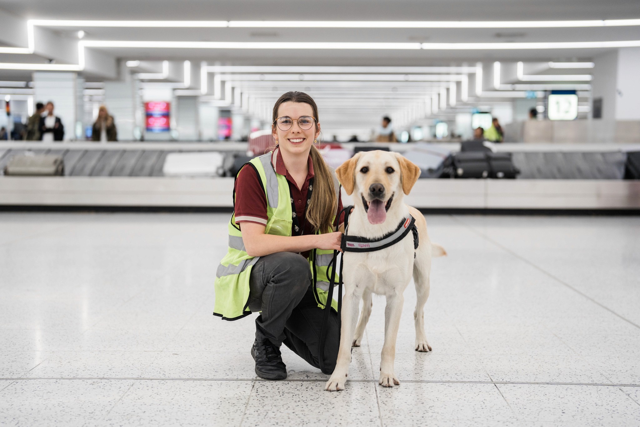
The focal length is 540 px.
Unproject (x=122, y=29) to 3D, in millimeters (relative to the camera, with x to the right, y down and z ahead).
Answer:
(-5271, -4892, 14305)

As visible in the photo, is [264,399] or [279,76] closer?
[264,399]

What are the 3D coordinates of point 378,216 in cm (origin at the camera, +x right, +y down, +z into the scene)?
(25, 1, 227)

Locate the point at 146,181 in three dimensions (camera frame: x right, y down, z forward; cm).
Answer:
(-330, -60, 1017)

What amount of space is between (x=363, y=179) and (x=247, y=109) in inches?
1454

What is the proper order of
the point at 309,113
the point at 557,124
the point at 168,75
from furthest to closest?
the point at 168,75
the point at 557,124
the point at 309,113

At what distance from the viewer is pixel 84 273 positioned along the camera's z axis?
4.86 meters

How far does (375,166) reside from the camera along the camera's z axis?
92.4 inches

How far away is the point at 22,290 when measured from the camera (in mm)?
4219

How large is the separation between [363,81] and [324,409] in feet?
76.6

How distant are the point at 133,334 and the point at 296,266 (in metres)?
1.37

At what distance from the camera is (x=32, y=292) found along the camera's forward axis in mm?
4160

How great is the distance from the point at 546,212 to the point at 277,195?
368 inches

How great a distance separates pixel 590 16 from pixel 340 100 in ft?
77.0

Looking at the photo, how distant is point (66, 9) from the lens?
40.7ft

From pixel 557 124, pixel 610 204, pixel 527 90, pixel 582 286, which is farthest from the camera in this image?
pixel 527 90

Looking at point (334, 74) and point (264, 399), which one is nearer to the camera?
point (264, 399)

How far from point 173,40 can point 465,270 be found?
1325 cm

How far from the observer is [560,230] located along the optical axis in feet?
26.9

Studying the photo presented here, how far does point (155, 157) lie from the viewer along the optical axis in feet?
37.1

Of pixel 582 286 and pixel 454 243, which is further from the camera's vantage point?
pixel 454 243

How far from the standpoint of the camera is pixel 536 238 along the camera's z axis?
7.37m

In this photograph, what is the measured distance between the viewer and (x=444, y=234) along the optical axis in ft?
24.9
